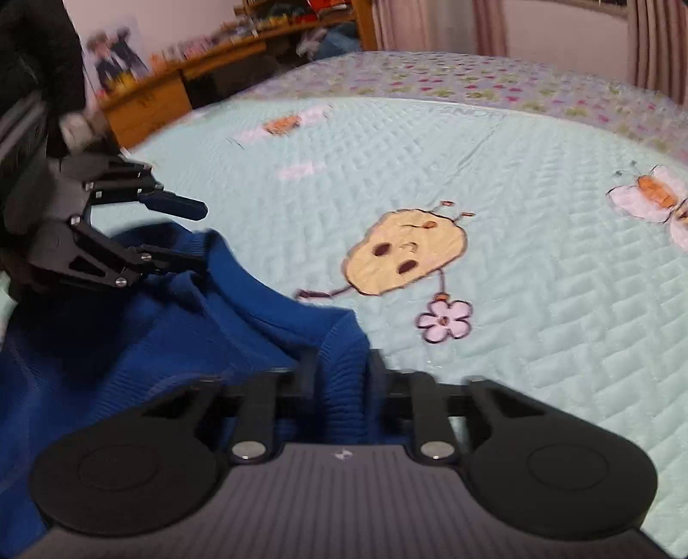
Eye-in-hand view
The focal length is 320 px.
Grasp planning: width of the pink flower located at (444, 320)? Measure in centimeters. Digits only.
2.9

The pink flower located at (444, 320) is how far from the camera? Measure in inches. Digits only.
6.8

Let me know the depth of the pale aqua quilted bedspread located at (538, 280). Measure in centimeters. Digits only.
17.7

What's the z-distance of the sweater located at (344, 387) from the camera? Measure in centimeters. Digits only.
11.3

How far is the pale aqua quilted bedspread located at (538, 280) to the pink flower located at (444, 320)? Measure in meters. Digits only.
0.071

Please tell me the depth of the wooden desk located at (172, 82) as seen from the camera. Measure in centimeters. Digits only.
116.7

